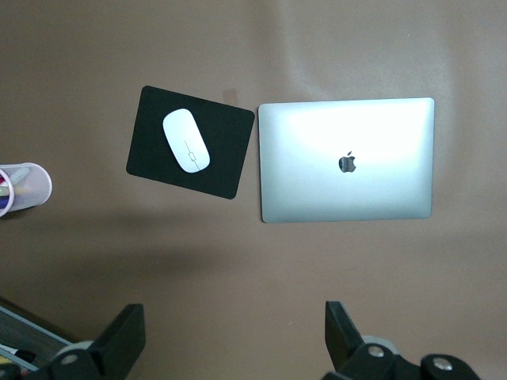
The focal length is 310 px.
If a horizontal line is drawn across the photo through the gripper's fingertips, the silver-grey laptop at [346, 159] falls above it.
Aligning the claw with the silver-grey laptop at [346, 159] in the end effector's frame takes 6.7 inches right and 3.5 inches up.
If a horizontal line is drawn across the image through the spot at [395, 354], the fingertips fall above it.
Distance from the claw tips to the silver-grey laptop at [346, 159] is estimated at 16.9 inches.
